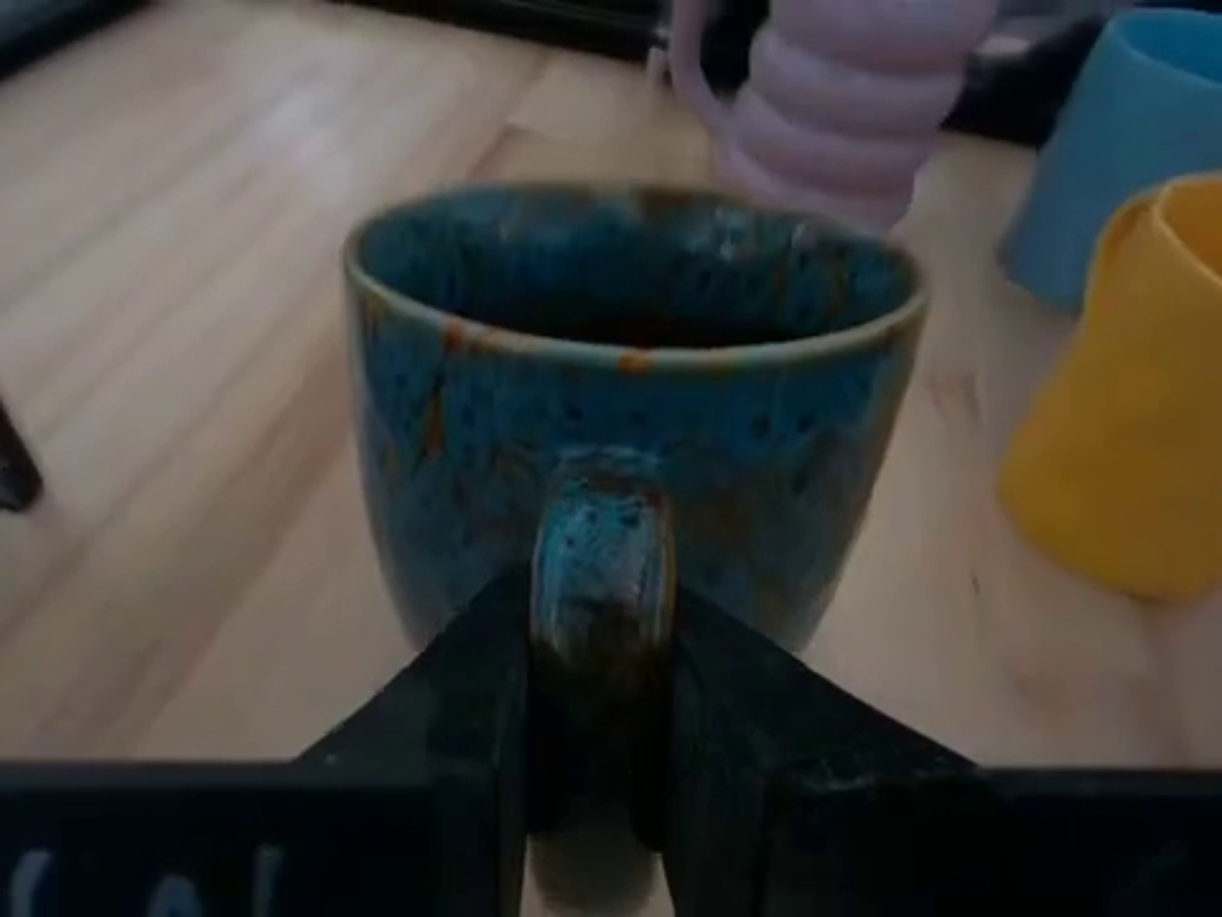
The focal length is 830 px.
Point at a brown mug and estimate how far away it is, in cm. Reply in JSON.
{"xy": [632, 411], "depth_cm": 10.7}
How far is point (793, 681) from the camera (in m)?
0.07
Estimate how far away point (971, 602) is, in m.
0.25
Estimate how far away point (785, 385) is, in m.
0.11
